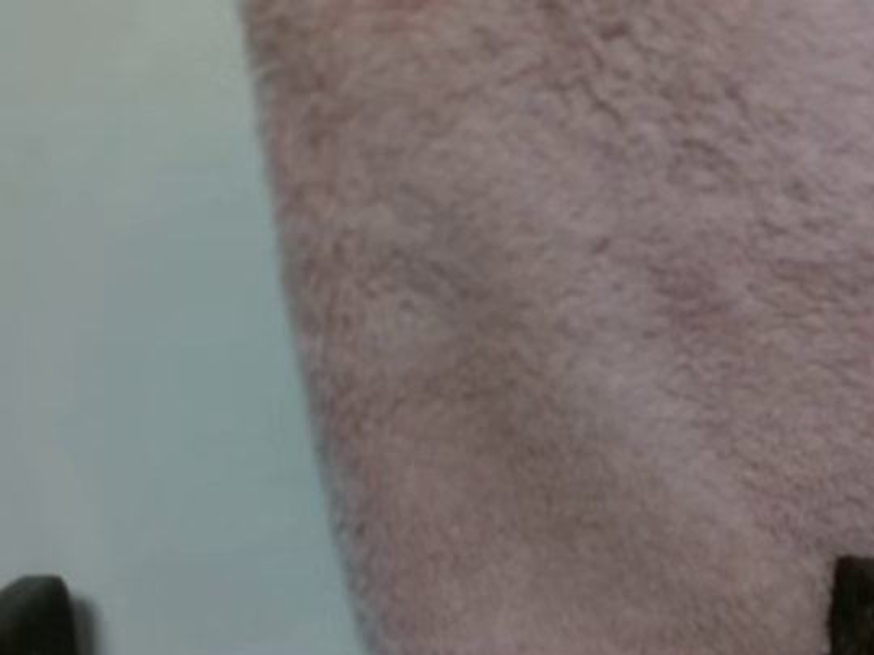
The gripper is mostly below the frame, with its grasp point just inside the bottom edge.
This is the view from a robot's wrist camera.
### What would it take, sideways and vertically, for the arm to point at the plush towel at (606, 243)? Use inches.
Right: 0.7 inches; up: 1.9 inches.

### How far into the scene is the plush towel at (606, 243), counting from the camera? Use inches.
4.3 inches.

